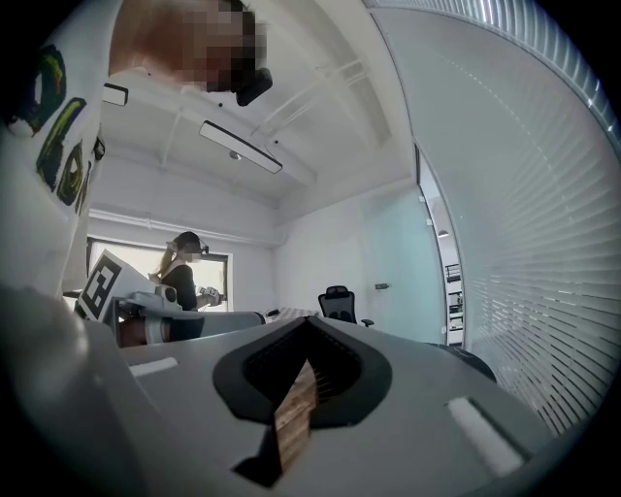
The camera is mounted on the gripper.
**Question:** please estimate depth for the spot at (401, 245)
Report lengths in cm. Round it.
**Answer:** 189 centimetres

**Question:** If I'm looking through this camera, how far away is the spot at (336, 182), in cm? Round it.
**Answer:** 272 centimetres

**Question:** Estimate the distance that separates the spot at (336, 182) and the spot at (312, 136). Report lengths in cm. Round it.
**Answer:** 95 centimetres

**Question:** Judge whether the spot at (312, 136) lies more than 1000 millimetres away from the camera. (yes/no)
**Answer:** Yes

